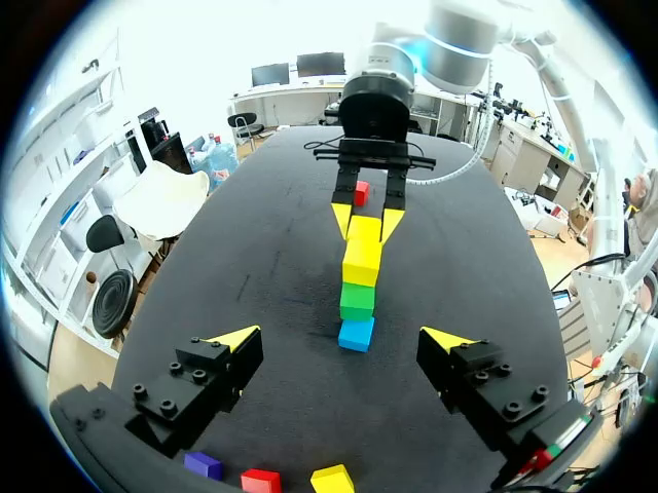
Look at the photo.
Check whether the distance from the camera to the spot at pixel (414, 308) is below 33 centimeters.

Yes

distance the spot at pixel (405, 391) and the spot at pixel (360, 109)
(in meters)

I'd say 0.280 meters.

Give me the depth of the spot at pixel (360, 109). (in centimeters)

16.7 centimeters.

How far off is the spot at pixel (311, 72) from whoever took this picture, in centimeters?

I'd estimate 212.1 centimeters.

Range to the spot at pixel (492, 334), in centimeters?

I'd say 21.2 centimeters.

